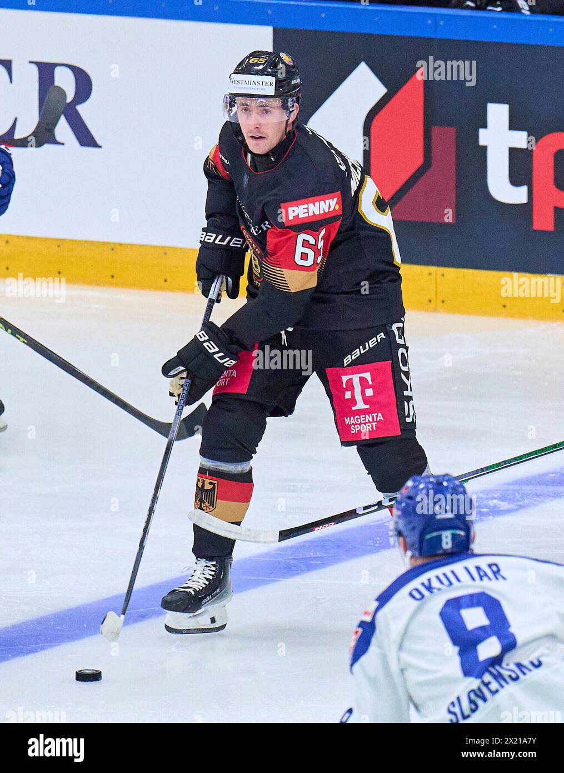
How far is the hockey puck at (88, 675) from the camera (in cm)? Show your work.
Edges: (75, 676), (101, 676)
Physical size ≈ 5.5 cm
Size in the image = 101 − 75 = 26 px
Focal length ≈ 2840 px
Depth = focal length × physical size ÷ size in the image = 2840 × 5.5 ÷ 26 = 600.8 cm
